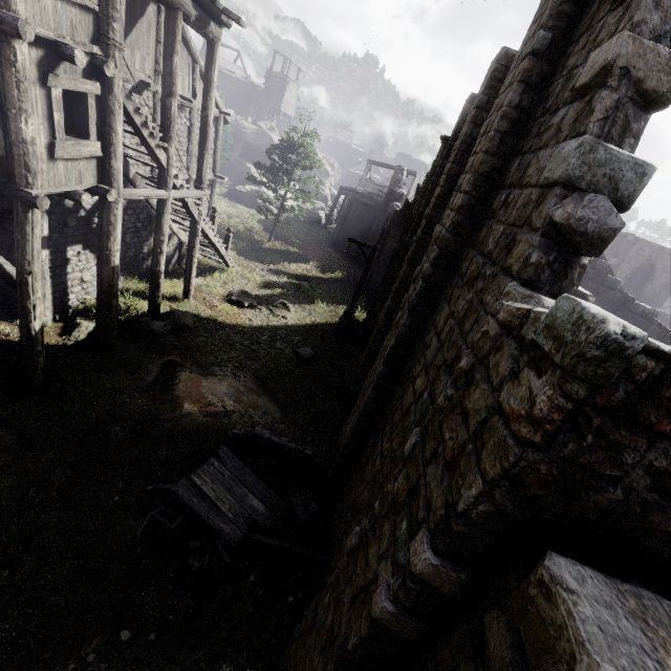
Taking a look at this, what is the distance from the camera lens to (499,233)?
4.50m

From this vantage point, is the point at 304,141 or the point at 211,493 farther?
the point at 304,141

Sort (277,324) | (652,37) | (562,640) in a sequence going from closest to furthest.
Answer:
(562,640), (652,37), (277,324)

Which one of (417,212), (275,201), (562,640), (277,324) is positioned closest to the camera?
(562,640)

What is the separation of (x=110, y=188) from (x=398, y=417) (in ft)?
30.0

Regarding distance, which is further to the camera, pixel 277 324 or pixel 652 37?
pixel 277 324

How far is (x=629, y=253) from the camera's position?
2833 cm

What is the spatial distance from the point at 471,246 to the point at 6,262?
33.6 ft

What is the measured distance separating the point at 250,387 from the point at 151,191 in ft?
23.2

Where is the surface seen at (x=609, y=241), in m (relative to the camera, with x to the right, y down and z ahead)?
(2.58, -0.88, 3.16)

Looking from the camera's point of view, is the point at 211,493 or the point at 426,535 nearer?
the point at 426,535

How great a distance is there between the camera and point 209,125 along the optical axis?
12125 mm

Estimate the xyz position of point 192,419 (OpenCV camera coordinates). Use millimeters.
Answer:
(-4166, 2457, 9766)

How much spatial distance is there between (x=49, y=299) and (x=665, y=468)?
46.5 feet

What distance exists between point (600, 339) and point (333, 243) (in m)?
31.6

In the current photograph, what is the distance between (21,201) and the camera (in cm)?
693

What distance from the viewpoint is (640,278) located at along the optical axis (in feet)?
107

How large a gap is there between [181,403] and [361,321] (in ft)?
39.8

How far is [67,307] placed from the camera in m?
11.4

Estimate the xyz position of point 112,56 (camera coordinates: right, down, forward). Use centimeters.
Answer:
(-507, -635, 763)

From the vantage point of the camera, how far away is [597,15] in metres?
4.09

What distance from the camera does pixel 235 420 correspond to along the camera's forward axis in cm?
1034

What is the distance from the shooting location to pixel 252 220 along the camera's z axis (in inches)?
1163
